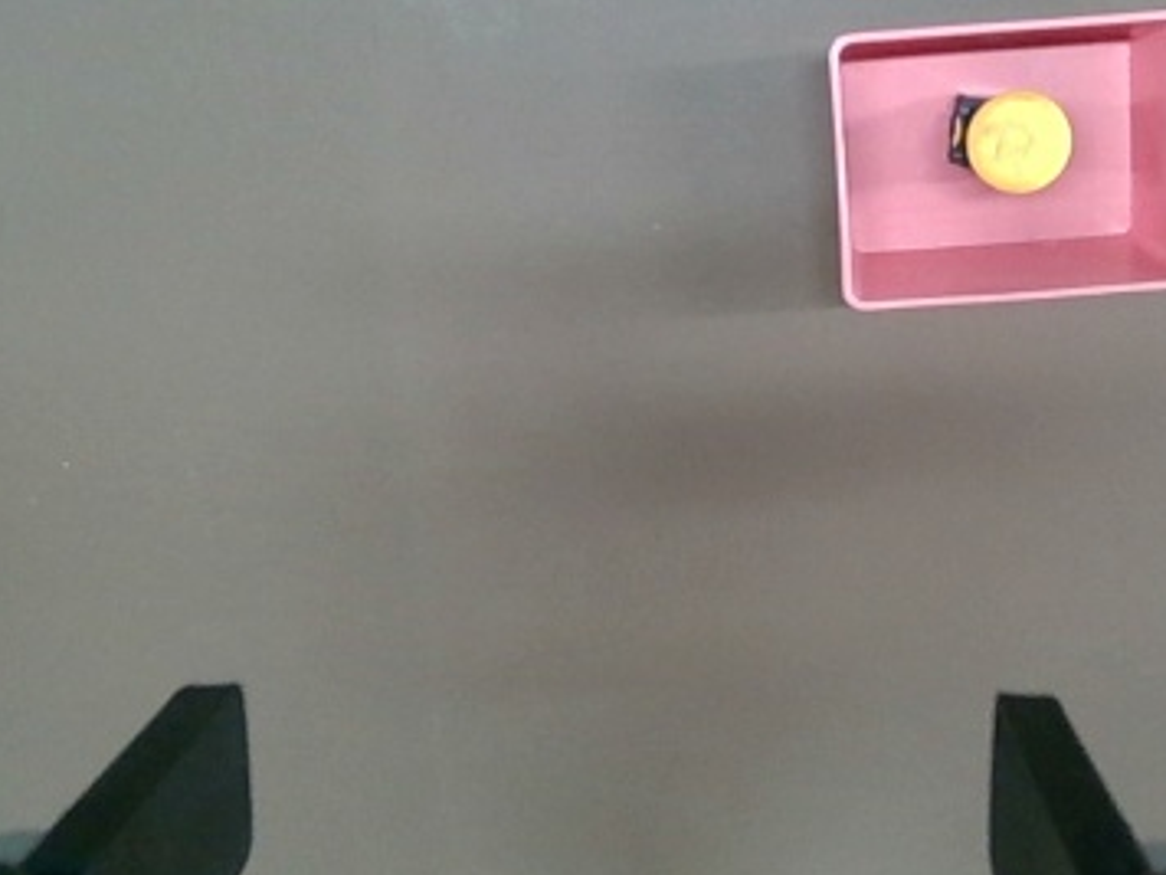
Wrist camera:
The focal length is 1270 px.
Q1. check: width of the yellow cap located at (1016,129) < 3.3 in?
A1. Yes

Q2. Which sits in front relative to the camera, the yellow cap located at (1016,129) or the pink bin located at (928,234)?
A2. The yellow cap

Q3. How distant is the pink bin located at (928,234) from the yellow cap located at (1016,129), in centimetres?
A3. 9.9 cm

